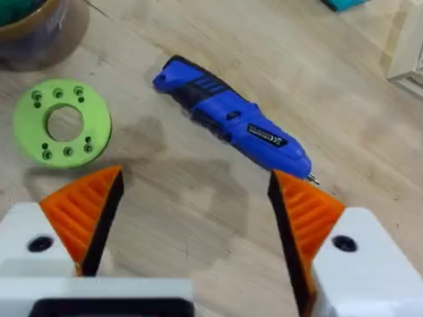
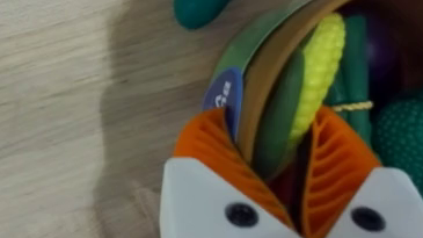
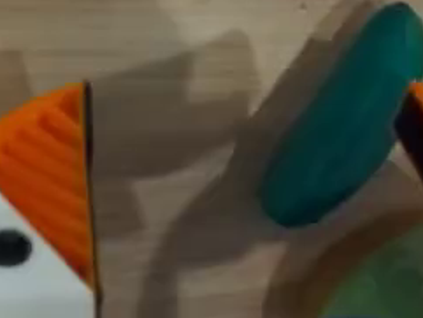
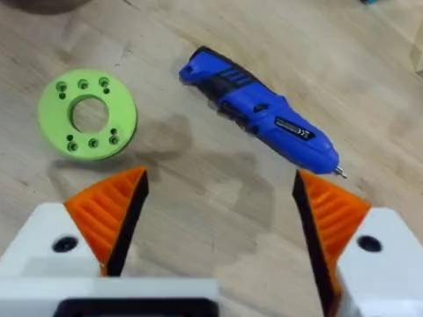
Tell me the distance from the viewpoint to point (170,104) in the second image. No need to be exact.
252 mm

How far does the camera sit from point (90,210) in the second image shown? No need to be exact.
256 mm

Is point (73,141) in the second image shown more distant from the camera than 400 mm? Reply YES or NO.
NO

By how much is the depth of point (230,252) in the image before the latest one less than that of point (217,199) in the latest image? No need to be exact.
102 mm

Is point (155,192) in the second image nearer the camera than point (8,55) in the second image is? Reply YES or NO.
NO

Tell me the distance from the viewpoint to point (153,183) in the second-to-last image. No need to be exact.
236 mm

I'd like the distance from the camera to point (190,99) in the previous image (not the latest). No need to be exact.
234 mm

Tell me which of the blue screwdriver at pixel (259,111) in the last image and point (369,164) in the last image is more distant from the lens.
point (369,164) in the last image

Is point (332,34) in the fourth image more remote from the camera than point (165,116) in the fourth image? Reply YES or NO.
YES

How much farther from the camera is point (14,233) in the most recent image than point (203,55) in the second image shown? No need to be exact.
58 mm

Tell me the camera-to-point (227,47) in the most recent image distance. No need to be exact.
362 mm

